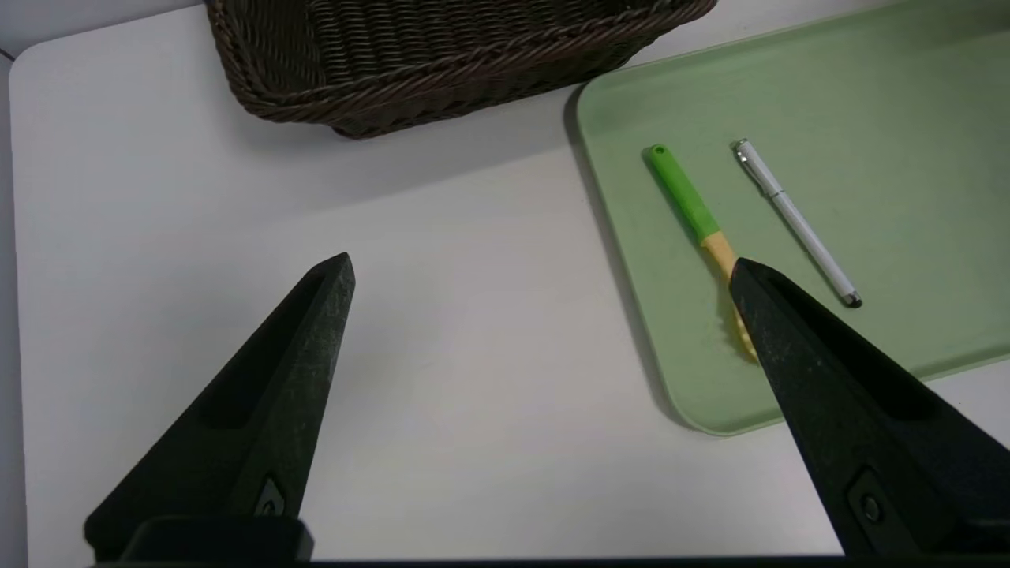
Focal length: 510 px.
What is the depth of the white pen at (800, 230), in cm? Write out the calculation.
True size ≈ 13.8 cm
Edges: (737, 142), (856, 307)
Size in pixels = √((856 − 737)² + (307 − 142)²) = 203 px
Depth = focal length × true size / size in pixels = 510 × 13.8 / 203 = 34.7 cm
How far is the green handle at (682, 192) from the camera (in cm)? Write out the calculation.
True size ≈ 7.7 cm
Edges: (654, 146), (709, 235)
Size in pixels = √((709 − 654)² + (235 − 146)²) = 105 px
Depth = focal length × true size / size in pixels = 510 × 7.7 / 105 = 37.4 cm
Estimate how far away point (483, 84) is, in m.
0.334
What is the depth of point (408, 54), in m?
0.387
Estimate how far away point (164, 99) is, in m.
0.403
